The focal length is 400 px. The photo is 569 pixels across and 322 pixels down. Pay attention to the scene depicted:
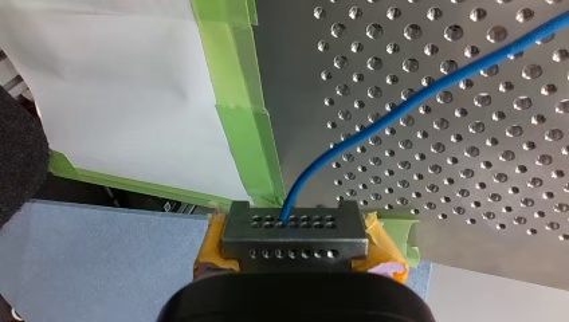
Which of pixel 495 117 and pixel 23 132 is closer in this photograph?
pixel 495 117

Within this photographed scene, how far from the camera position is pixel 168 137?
36.9 cm

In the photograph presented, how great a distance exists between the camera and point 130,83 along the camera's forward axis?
0.34 metres

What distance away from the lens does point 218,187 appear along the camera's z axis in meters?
0.40

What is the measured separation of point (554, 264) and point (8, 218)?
53.2cm

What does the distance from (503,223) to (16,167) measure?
477 millimetres

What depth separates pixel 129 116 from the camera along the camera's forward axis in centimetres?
37.0

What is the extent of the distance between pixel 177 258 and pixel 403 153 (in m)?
0.31

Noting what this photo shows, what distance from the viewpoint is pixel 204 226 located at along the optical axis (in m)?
0.44

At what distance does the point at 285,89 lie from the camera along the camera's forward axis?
0.28 meters

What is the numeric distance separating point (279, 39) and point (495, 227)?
209mm

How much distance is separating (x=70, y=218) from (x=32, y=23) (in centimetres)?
22.9

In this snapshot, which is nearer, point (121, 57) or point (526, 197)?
point (526, 197)

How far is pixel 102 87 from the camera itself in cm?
35.9

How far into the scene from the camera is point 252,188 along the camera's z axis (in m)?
0.38

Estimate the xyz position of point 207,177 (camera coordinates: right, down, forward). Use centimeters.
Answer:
(-7.8, 0.5, 39.8)

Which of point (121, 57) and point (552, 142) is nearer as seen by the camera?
point (552, 142)

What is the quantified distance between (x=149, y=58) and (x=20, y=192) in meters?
0.27

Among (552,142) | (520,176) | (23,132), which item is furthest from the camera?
(23,132)

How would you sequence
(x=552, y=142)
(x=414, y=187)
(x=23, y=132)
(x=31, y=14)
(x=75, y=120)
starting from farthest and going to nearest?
(x=23, y=132), (x=75, y=120), (x=31, y=14), (x=414, y=187), (x=552, y=142)

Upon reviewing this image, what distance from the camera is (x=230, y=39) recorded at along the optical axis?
0.856ft

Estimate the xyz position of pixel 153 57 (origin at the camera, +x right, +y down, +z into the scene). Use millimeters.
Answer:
(-99, -86, 302)

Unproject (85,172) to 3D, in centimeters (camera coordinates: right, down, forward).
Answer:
(-24.2, 0.0, 48.9)
